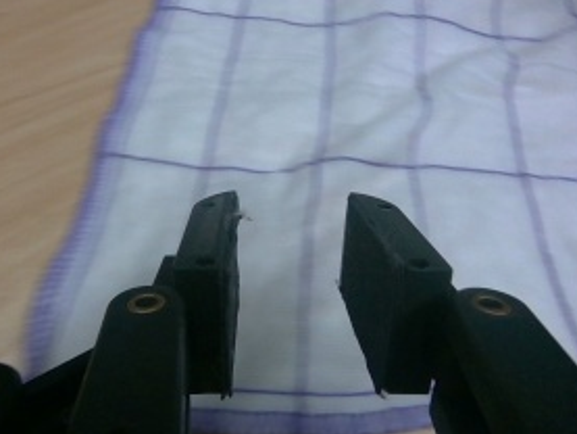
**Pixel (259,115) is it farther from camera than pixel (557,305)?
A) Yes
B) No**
A)

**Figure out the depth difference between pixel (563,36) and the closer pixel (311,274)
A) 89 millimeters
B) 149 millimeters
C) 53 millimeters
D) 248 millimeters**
A)

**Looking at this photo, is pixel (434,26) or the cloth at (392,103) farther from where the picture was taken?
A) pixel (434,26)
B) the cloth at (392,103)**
A)

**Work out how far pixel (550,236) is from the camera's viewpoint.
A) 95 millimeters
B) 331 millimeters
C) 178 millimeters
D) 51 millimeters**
C)

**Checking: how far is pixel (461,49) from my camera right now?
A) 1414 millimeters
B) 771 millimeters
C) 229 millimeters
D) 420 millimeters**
C)

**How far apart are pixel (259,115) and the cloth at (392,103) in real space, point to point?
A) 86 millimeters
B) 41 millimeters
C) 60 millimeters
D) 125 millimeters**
C)

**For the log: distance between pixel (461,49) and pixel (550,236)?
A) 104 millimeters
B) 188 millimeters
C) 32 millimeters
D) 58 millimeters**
A)

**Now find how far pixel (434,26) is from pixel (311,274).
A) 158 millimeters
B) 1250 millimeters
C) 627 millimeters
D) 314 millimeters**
A)

